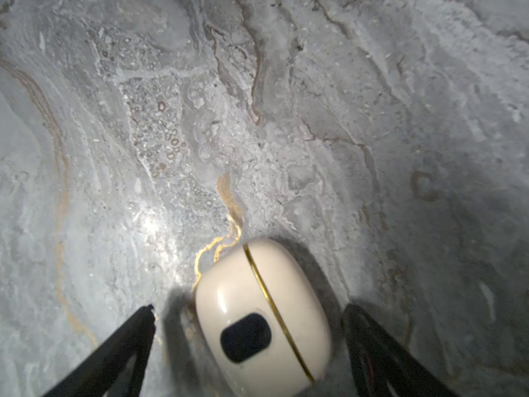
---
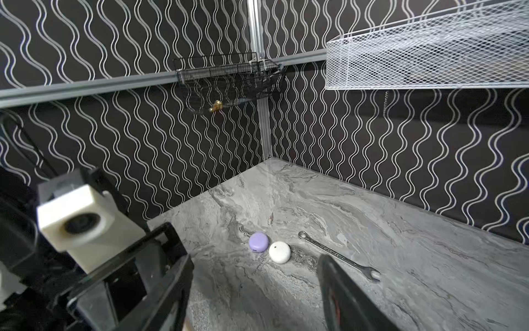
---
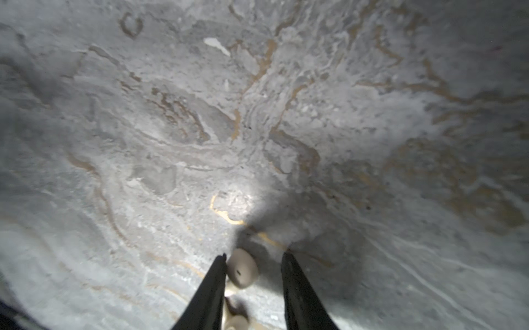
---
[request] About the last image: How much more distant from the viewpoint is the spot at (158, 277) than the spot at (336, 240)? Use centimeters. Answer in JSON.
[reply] {"estimate_cm": 3.6}
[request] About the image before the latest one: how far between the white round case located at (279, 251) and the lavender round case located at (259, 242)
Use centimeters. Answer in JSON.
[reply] {"estimate_cm": 5.6}
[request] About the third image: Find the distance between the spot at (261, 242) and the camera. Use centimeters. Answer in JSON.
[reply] {"estimate_cm": 9.9}
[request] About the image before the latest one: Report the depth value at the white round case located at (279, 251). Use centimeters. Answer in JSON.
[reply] {"estimate_cm": 41.2}
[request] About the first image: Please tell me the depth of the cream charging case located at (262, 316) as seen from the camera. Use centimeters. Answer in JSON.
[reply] {"estimate_cm": 8.4}
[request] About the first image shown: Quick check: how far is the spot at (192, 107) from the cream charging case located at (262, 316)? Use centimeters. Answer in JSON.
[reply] {"estimate_cm": 10.0}
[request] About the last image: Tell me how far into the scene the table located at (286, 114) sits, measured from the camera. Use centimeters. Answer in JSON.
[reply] {"estimate_cm": 8.4}
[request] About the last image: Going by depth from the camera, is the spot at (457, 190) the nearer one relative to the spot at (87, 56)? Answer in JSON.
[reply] {"estimate": true}
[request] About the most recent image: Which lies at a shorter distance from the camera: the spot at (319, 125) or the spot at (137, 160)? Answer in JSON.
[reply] {"estimate": "spot at (319, 125)"}
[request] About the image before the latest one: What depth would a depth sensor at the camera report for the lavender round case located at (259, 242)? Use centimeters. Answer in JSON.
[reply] {"estimate_cm": 44.5}
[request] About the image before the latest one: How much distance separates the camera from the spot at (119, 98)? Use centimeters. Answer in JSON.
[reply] {"estimate_cm": 52.6}
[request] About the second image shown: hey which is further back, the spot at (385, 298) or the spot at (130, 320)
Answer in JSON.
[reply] {"estimate": "spot at (385, 298)"}
